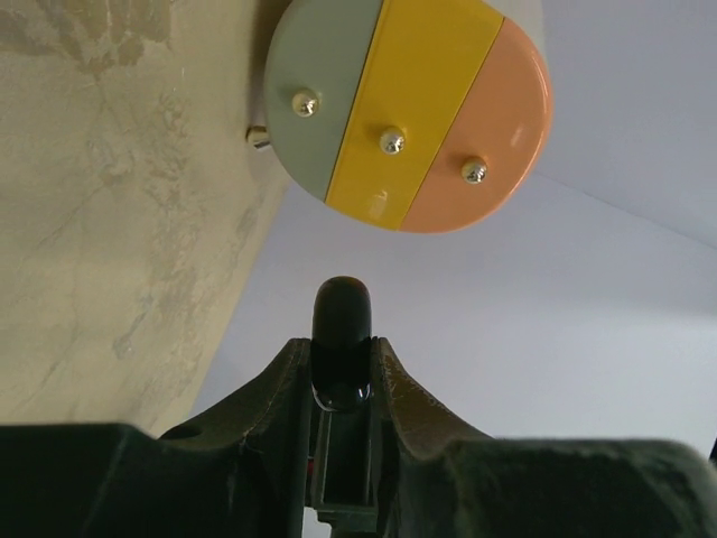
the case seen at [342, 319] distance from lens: 0.141 metres
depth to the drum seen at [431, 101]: 0.337 metres
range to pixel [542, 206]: 0.816 metres
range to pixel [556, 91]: 0.588 metres
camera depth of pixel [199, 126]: 0.322 metres
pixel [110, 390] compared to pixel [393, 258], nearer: Pixel [110, 390]
